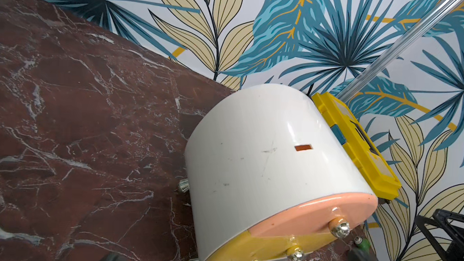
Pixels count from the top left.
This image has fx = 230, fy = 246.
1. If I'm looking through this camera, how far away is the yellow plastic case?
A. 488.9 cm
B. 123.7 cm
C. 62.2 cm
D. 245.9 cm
C
